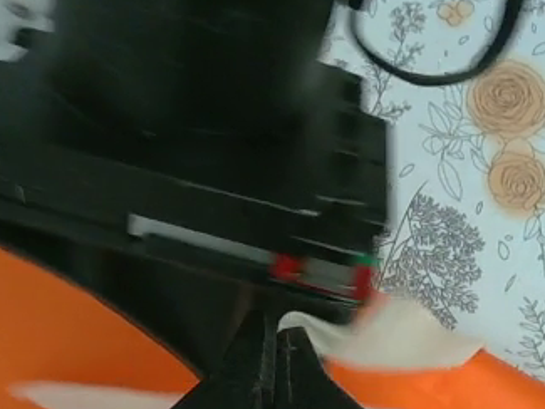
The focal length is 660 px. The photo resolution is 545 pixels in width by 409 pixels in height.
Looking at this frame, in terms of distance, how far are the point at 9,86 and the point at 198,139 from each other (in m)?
0.040

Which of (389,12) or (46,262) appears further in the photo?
(389,12)

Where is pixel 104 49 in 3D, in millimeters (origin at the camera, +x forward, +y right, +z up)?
(119, -30, 28)

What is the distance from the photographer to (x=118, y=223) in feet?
0.417

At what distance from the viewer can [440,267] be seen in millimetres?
299

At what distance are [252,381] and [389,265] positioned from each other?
20.9 centimetres

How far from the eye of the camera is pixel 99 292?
15.7 cm

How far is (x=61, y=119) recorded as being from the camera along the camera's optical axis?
0.413ft

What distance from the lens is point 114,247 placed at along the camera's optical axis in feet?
0.427

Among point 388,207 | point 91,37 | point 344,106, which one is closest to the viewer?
point 91,37

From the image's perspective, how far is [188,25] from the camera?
0.113m

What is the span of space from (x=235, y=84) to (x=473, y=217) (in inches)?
8.24

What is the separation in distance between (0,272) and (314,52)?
203mm

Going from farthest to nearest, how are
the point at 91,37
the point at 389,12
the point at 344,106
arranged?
the point at 389,12 > the point at 344,106 > the point at 91,37

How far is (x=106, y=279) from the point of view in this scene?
157 mm

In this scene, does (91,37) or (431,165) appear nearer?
(91,37)

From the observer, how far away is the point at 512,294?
29.2 cm

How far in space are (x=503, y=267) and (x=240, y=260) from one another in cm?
20.2

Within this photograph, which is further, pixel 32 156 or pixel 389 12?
pixel 389 12

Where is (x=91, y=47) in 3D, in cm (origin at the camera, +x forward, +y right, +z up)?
(12.0, -3.3, 2.8)

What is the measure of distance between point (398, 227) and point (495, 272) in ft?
0.158

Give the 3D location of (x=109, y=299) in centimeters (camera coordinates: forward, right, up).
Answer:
(15.9, -4.0, -2.3)

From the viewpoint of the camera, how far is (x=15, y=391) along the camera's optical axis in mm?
263
